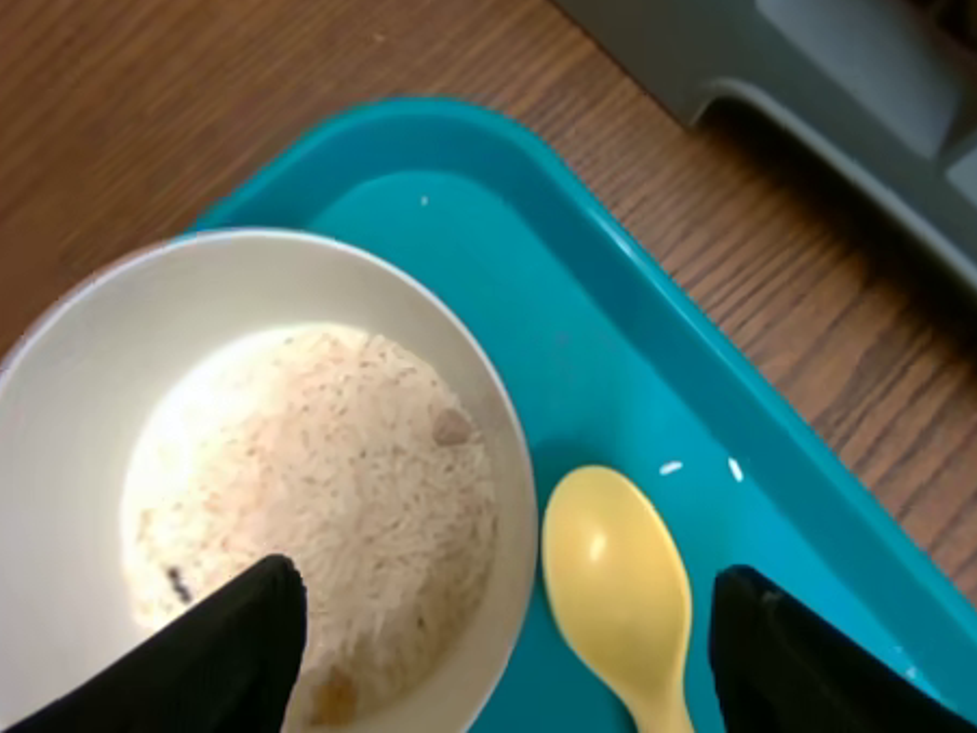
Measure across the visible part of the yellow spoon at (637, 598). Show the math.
Actual span ~ 3.4 cm
Opposite edges: (547, 598), (690, 598)
Apparent span = 690 - 547 = 143 px
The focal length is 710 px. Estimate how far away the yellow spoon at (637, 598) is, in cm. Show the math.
Distance from the camera = focal length * actual span / apparent span = 710 * 3.4 / 143 = 16.9 cm
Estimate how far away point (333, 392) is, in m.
0.176
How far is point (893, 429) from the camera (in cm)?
18.1
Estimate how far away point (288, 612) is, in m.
0.091
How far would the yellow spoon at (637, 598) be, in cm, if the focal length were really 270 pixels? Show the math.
Distance from the camera = focal length * actual span / apparent span = 270 * 3.4 / 143 = 6.4 cm
